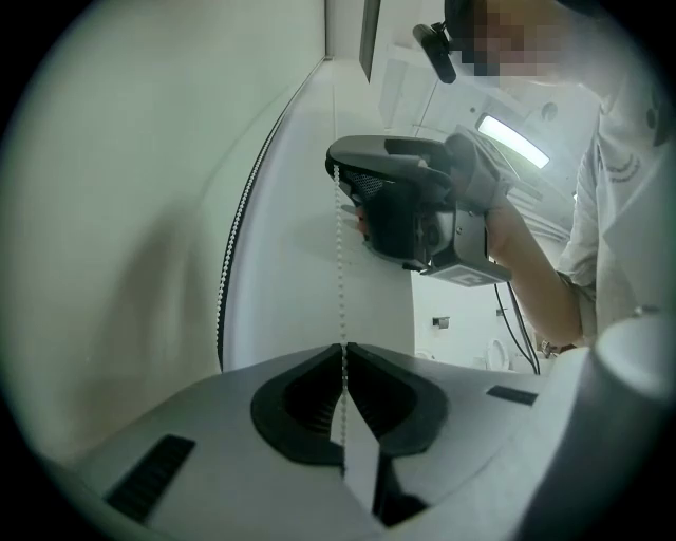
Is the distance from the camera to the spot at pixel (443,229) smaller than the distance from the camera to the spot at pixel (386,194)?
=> Yes.
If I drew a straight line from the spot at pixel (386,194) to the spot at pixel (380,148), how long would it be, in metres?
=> 0.039
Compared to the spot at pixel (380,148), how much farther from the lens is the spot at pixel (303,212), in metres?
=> 0.099
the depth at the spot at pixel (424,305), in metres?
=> 1.685
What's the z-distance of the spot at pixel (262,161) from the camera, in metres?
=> 0.230
